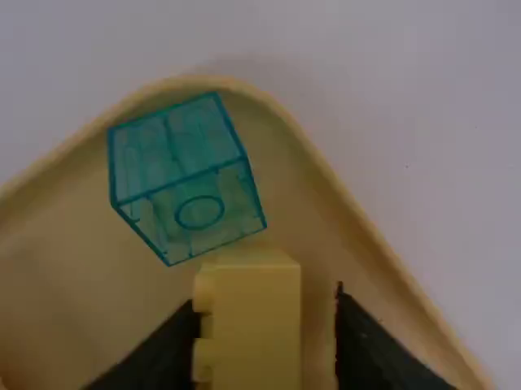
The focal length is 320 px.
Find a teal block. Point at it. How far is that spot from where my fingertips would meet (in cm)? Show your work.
Where the fingertips would meet: at (269, 313), depth ≈ 9.5 cm
Teal block: at (176, 167), depth ≈ 7.6 cm
Ahead = object depth − fingertip depth = 7.6 − 9.5 = -1.9 cm
Right of the fingertips ≈ -2.2 cm
Down from the fingertips ≈ -4.2 cm
Total distance = √(ahead² + right² + down²) = √((-1.9)² + (-2.2)² + (-4.2)²) = 5.1 cm
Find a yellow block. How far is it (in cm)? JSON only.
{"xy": [256, 326], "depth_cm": 7.1}
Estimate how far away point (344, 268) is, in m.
0.104
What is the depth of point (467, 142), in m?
0.114
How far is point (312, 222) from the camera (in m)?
0.103
